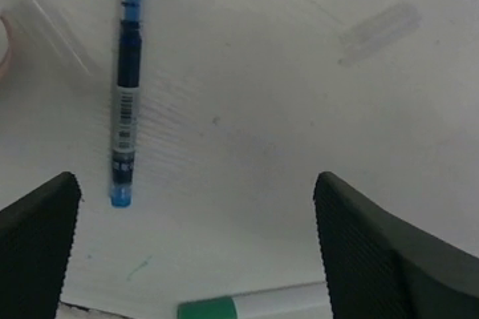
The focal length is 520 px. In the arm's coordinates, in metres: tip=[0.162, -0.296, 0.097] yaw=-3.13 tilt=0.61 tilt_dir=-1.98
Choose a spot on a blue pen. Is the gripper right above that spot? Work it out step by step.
Blue pen: pixel (125, 106)
Where the gripper would land: (139, 124)
Gap right in the image ~ -0.007 m
Gap up in the image ~ 0.010 m
Image right, in the arm's axes = (cos(yaw), sin(yaw)) = (cos(-3.13), sin(-3.13)) = (-1.000, -0.012)
Image up, in the arm's axes = (-sin(yaw), cos(yaw)) = (0.012, -1.000)
Move = gap right * image right + gap up * image up = -0.007 * (-1.000, -0.012) + 0.010 * (0.012, -1.000) = (0.007, -0.010) m
Goal = tip + move = (0.162, -0.296) + (0.007, -0.010) = (0.169, -0.306) m
Length of the move = sqrt(0.007**2 + (-0.010)**2) = 0.012 m
Lined up (within 0.02 m)? 0.012 < 0.02, so yes
